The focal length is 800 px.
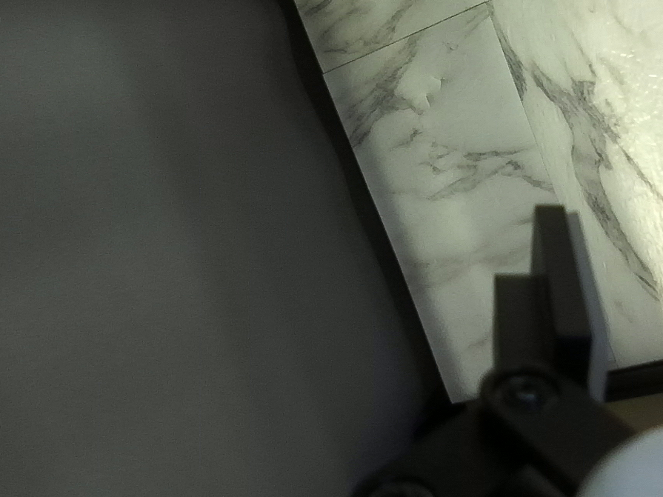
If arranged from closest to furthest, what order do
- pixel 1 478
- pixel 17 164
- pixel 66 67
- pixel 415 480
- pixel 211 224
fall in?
pixel 415 480, pixel 1 478, pixel 17 164, pixel 66 67, pixel 211 224

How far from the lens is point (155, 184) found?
547 millimetres

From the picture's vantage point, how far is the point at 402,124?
2.163 feet

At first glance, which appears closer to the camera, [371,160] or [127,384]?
[127,384]

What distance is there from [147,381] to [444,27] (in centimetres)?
33.8

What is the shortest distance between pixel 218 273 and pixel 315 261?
0.100m

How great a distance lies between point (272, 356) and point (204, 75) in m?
0.211

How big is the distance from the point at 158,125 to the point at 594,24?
313mm

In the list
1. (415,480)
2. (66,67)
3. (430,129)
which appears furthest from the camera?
(430,129)

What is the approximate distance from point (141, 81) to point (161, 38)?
4.2 centimetres

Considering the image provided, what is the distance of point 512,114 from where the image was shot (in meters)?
0.609

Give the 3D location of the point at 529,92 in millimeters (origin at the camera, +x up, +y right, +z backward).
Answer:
(120, 151, -597)

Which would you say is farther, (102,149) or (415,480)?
(102,149)

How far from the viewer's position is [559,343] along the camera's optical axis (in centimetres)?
10.3

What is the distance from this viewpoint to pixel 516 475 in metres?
0.096

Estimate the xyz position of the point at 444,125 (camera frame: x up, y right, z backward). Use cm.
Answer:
(9.9, 9.2, -64.0)

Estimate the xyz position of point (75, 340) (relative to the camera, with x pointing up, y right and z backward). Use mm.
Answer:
(-51, -139, -475)

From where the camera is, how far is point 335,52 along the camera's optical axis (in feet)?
2.204

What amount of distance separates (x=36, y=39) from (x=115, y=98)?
56 mm

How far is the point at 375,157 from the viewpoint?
2.232 feet

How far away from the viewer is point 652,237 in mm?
578

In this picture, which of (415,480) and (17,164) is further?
(17,164)

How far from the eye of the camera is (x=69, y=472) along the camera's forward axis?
17.81 inches
